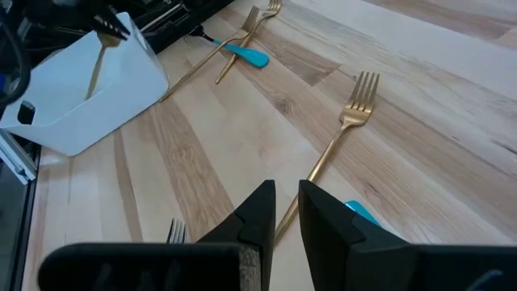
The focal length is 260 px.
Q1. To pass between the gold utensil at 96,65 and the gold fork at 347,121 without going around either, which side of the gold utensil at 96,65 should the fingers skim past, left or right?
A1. right

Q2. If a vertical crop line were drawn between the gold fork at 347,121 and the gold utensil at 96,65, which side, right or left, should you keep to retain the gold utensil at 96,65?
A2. left

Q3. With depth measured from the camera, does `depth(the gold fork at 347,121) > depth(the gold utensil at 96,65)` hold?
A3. no

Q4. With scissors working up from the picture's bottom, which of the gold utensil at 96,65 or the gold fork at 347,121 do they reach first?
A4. the gold fork

